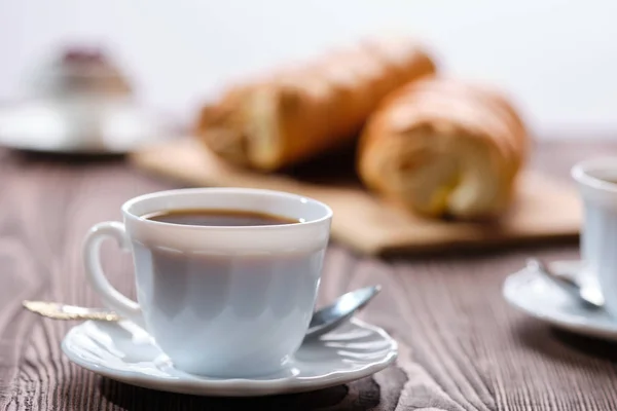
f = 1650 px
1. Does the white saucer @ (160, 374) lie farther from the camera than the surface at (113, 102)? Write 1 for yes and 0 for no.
0
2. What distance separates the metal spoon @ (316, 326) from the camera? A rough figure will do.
67 cm
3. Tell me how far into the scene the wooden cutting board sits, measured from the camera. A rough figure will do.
97 cm
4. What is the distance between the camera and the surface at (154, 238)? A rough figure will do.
61 cm
